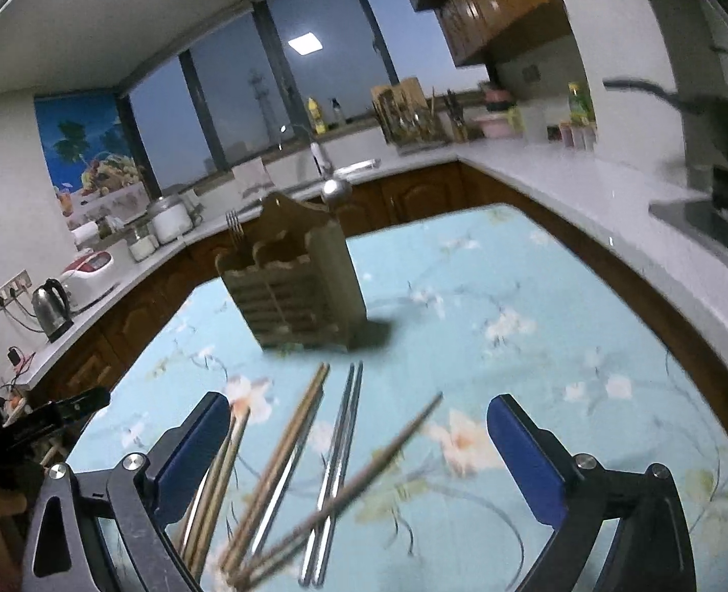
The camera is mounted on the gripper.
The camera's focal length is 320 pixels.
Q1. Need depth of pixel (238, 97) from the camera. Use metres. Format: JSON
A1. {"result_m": 1.721}

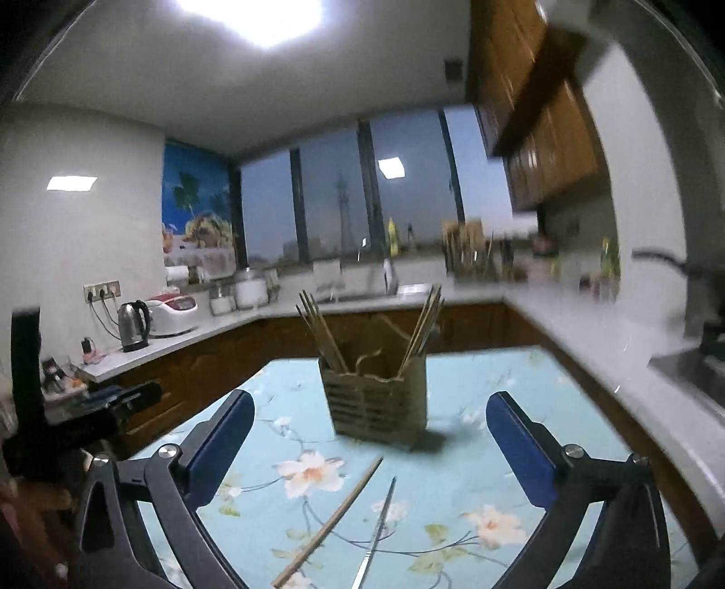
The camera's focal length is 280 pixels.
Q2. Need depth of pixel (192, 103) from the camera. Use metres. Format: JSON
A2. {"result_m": 1.218}

